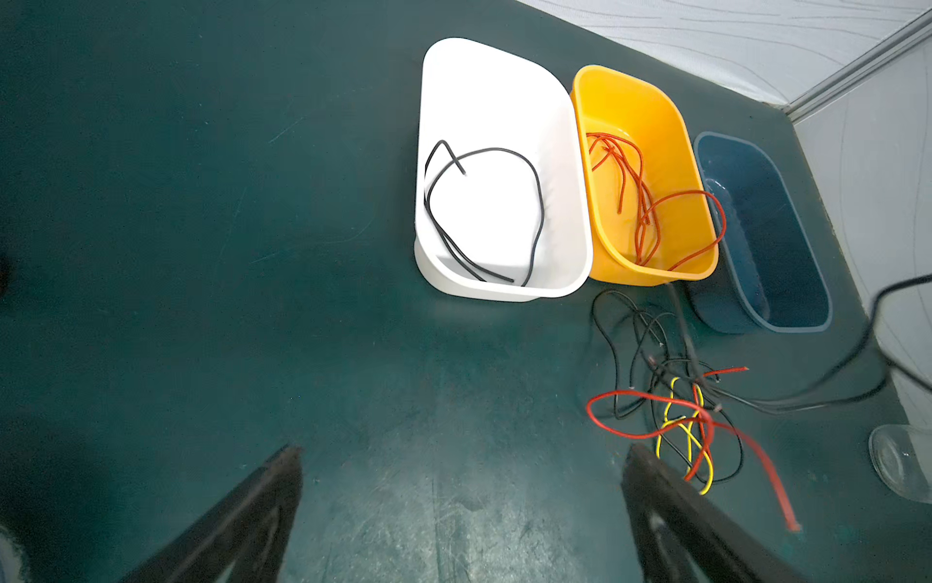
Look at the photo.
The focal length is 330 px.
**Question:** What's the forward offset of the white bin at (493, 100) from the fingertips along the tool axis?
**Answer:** approx. 36.0 cm

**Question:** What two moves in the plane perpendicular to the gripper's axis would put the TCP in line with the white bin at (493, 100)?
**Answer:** 4.3 cm right, then 9.5 cm up

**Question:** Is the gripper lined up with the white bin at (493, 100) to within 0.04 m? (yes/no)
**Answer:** no

